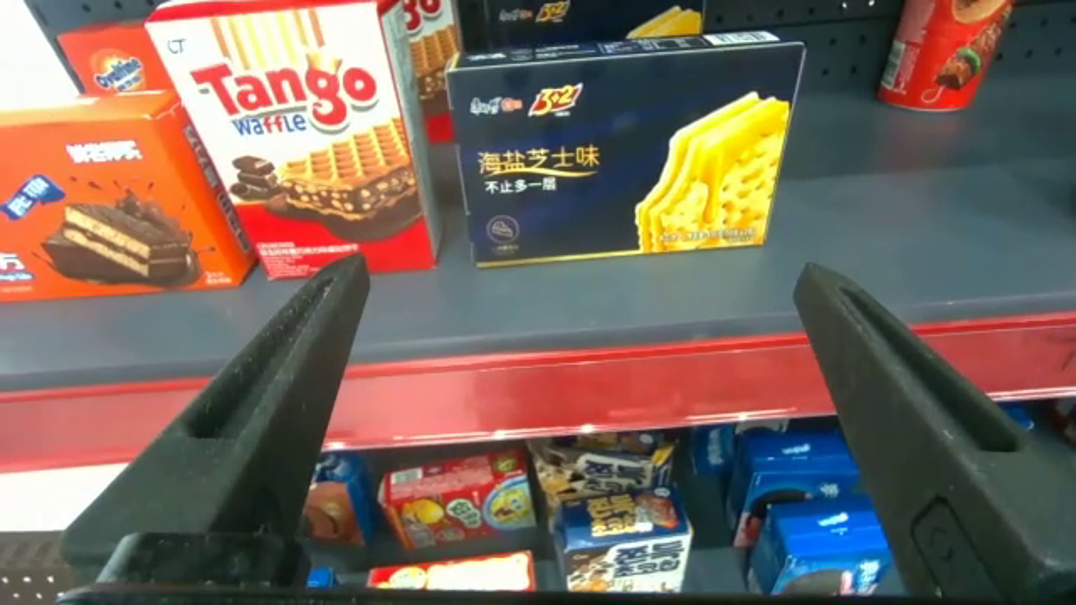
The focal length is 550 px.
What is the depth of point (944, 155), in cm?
34.7
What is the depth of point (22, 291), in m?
0.284
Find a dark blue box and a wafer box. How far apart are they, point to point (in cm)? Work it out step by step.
Dark blue box: pixel (626, 152), depth ≈ 24.9 cm
Wafer box: pixel (290, 135), depth ≈ 23.1 cm
Gap in the image plane ≈ 14.5 cm
Depth gap = 24.9 - 23.1 = 1.8 cm
Straight-line distance = sqrt(gap in the image plane^2 + depth gap^2) = sqrt(14.5^2 + 1.8^2) = 14.6 cm
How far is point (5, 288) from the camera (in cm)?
28.3
